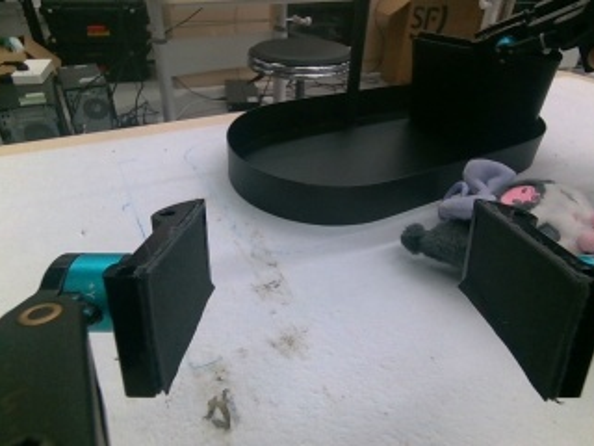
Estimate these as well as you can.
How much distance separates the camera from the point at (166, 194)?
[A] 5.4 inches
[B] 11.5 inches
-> B
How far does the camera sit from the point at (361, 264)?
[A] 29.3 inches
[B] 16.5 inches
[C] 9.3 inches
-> C
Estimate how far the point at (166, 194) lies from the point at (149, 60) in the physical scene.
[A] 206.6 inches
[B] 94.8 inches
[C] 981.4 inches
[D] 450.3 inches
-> B
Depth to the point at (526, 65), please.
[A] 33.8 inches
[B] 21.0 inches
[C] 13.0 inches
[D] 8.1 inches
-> C
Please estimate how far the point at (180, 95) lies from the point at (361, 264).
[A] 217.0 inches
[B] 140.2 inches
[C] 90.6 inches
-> C
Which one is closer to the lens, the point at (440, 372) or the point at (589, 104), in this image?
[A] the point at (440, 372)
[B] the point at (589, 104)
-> A
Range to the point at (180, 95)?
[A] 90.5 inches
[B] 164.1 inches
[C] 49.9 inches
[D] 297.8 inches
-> A
